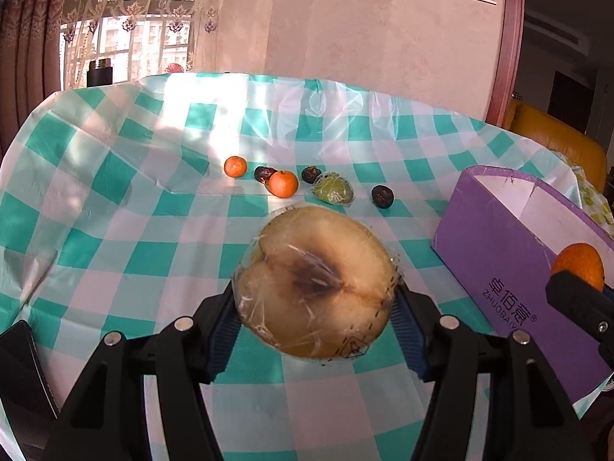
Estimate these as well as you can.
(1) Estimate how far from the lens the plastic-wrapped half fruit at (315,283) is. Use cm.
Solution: 9.3 centimetres
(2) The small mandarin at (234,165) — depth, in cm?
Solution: 42.2 centimetres
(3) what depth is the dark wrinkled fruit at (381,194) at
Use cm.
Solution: 40.2 centimetres
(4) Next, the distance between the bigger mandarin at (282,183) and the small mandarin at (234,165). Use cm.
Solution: 10.0 centimetres
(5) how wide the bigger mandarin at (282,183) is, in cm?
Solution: 4.5 centimetres
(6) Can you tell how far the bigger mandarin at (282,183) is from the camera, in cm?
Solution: 38.4 centimetres
